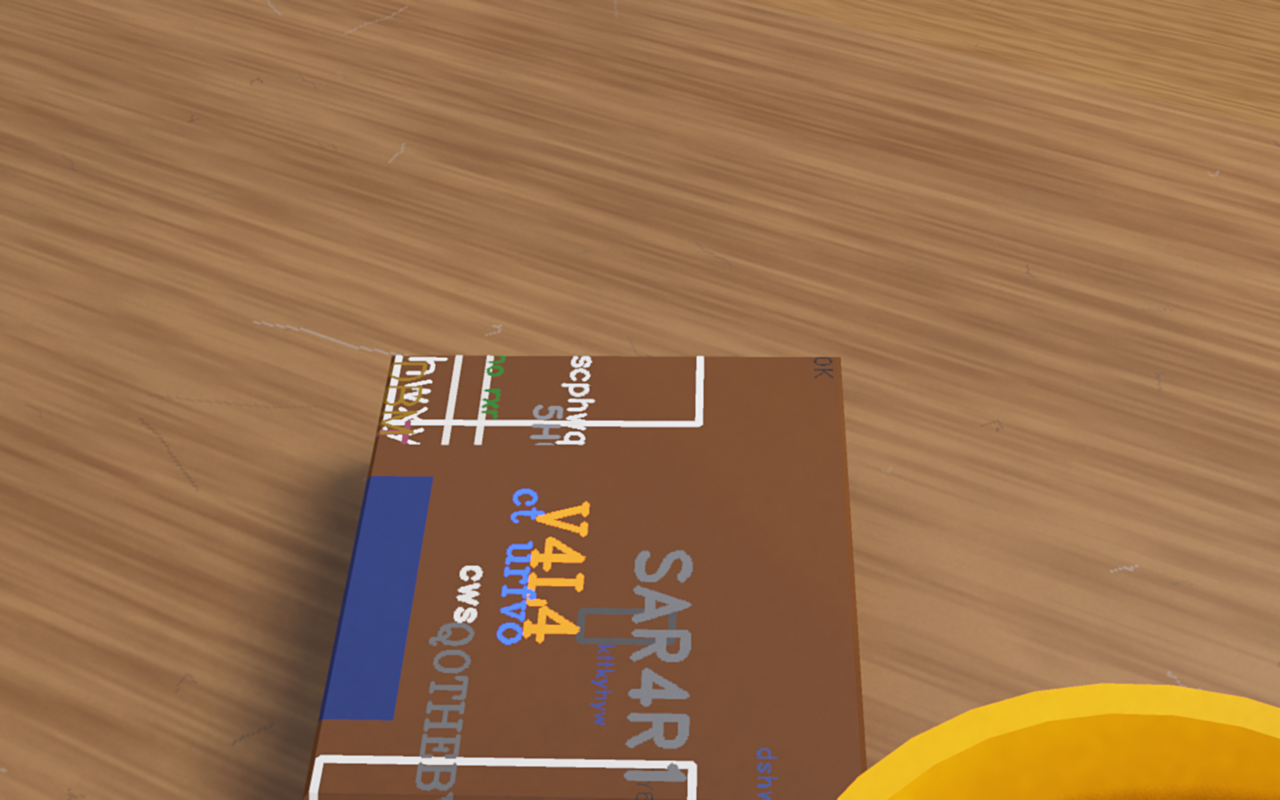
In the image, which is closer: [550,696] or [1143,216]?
[550,696]

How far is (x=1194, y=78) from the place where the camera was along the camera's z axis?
56.02 inches

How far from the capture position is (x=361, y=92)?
1.193 ft

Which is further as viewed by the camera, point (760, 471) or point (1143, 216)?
point (1143, 216)

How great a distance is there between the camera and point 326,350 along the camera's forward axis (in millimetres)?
308

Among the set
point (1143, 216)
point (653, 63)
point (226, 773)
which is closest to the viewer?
point (226, 773)

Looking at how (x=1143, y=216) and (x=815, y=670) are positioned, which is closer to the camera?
(x=815, y=670)

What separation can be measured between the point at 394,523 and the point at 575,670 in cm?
3.8

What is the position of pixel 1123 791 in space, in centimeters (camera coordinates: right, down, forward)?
(4.3, 3.5, 14.8)

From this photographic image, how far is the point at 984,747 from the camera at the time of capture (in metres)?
0.138

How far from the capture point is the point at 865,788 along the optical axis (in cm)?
13.5

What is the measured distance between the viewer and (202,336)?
311mm

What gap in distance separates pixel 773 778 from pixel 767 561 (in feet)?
0.116

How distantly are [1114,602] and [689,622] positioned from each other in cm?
7.5

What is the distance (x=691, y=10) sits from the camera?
0.382 m

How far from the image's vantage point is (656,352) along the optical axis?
0.999 feet

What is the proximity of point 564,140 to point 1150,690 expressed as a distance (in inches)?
9.11

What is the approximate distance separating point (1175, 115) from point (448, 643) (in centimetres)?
20.6

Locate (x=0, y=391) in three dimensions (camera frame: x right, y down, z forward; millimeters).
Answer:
(-117, -2, 303)

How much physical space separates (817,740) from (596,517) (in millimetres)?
49

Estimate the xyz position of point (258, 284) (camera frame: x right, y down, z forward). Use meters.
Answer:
(-0.074, -0.022, 0.321)

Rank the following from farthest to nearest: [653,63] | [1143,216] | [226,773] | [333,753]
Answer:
[653,63], [1143,216], [226,773], [333,753]

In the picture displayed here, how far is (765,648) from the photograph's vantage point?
8.96 inches
